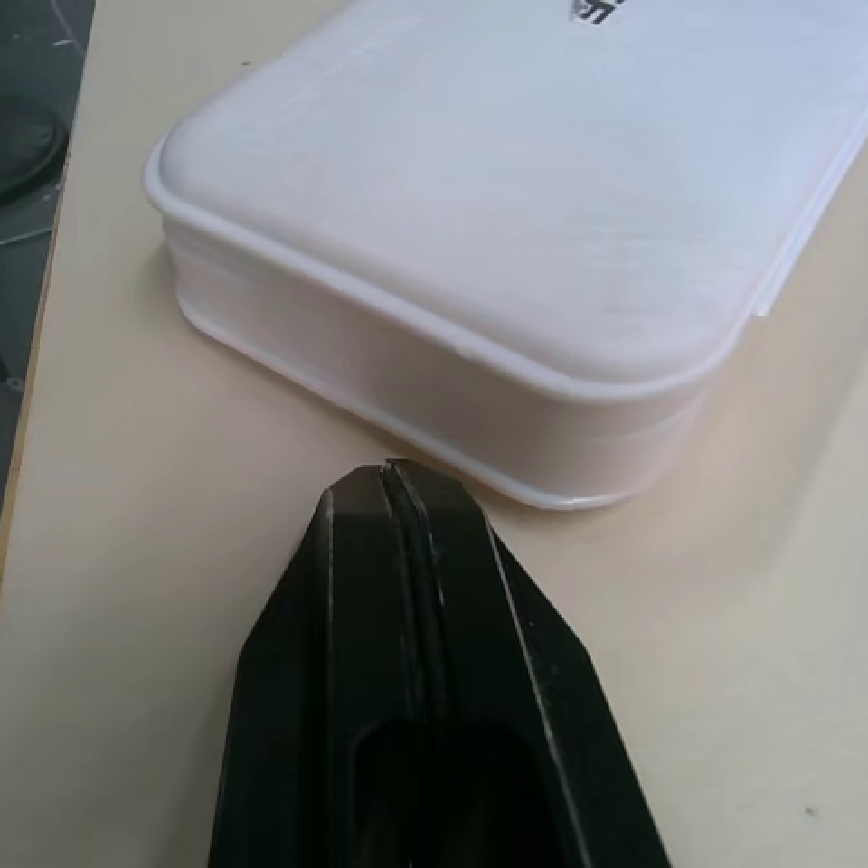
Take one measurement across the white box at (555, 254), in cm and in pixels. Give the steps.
True size ≈ 8.3 cm
Opposite edges: (172, 254), (798, 254)
Apparent size = 798 − 172 = 626 px
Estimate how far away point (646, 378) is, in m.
0.08
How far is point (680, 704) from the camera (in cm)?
8.7
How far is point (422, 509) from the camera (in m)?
0.08
